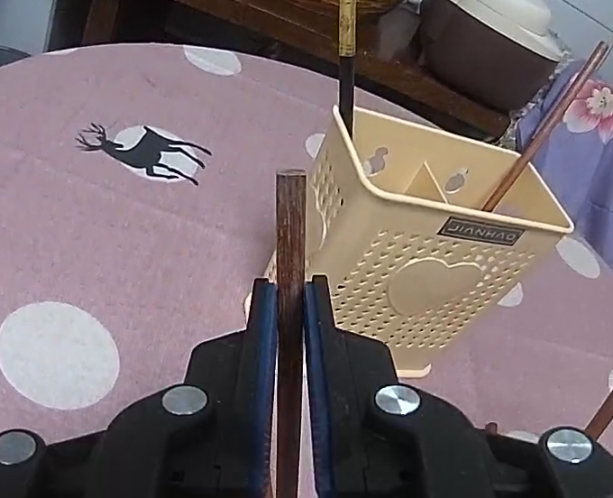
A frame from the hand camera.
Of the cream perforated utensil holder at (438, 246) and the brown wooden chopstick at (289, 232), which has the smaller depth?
the brown wooden chopstick
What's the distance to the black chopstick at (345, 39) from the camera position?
256 millimetres
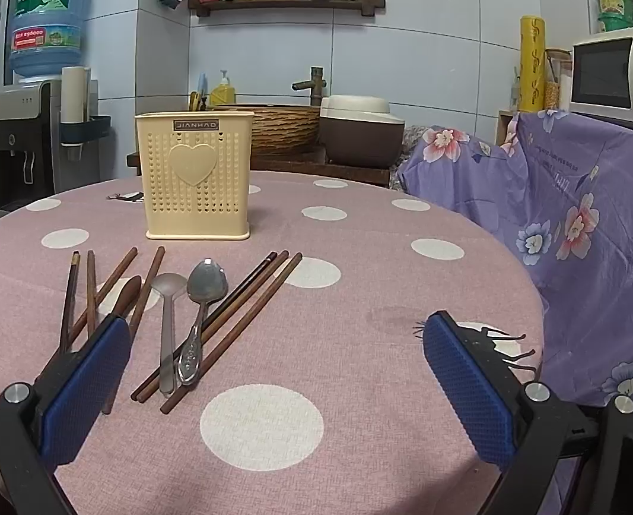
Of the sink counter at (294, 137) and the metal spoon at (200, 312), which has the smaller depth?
the metal spoon
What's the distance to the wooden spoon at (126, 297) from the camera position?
284 millimetres
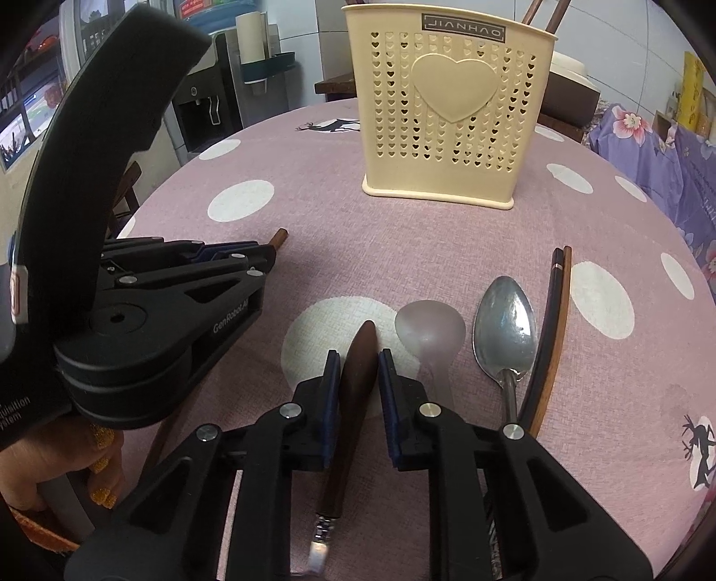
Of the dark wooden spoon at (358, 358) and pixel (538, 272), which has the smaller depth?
the dark wooden spoon at (358, 358)
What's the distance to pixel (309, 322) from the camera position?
147 millimetres
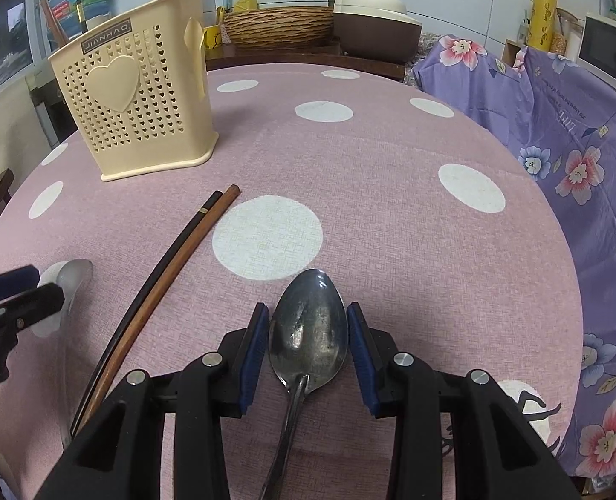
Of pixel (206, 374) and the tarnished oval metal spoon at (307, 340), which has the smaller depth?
pixel (206, 374)
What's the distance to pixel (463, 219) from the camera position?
173 millimetres
